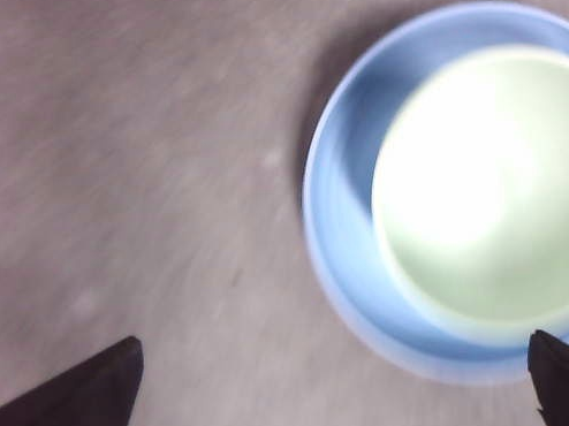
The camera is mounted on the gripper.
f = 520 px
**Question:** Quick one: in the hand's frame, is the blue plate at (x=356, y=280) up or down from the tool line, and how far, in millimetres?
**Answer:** down by 59

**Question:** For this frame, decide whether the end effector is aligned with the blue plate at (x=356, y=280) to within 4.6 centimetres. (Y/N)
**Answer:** N

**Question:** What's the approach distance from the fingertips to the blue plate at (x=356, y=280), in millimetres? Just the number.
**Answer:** 152

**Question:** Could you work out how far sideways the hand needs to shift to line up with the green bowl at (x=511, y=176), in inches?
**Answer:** right by 3.8

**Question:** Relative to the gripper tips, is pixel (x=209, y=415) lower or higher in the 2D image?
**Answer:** lower

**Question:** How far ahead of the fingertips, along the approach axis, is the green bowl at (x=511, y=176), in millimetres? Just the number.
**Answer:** 183

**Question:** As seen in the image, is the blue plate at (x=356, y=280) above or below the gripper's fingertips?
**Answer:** above

